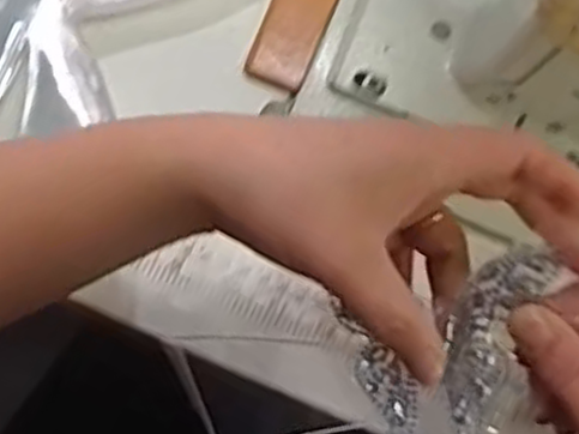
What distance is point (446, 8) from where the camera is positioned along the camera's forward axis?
1.588 feet

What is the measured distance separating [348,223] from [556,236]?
0.297 feet

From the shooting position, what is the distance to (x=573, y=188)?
1.093 feet

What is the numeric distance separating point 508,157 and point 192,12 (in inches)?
9.19

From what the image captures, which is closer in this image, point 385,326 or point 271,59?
point 385,326

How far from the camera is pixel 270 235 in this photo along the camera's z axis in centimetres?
31.4

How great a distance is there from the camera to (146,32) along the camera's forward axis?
19.11 inches

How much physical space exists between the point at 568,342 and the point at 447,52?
200 millimetres

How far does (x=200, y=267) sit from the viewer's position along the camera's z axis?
1.500ft

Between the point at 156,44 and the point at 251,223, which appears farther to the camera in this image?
the point at 156,44

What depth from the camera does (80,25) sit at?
475 mm

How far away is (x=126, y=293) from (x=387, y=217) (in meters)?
0.179

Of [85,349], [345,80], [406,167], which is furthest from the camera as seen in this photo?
[85,349]

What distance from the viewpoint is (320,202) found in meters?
0.310

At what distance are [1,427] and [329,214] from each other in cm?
39.6

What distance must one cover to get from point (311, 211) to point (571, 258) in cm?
10.8

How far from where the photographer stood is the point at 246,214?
1.028ft

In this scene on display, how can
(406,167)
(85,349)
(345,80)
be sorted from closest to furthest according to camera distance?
(406,167), (345,80), (85,349)

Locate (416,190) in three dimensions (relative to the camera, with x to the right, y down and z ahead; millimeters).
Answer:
(44, -9, 316)

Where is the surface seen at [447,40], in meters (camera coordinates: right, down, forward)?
(0.083, -0.093, 0.480)

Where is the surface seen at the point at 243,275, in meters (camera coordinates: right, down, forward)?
(-0.023, 0.028, 0.457)

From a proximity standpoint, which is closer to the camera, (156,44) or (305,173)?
(305,173)

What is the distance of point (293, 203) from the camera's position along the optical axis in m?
0.310
